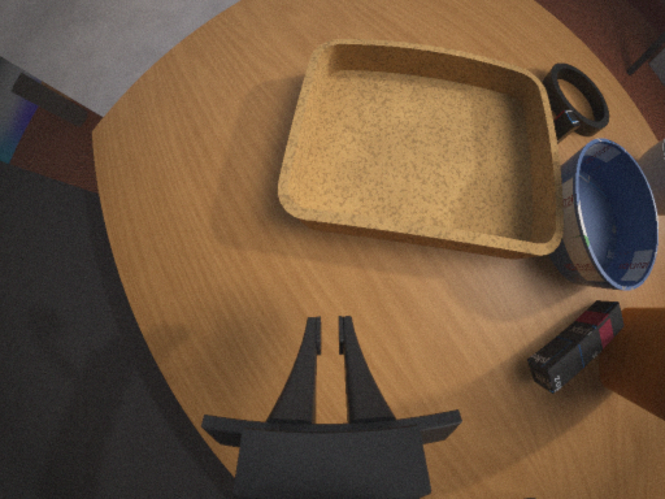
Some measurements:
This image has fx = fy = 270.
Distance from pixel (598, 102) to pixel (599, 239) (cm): 17.7
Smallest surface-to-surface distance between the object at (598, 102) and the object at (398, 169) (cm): 4.4
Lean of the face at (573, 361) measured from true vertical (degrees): 90
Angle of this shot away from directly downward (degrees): 11
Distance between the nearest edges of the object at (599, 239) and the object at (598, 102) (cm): 4.4
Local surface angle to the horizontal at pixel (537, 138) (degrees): 90
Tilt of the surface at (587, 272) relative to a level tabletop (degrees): 87
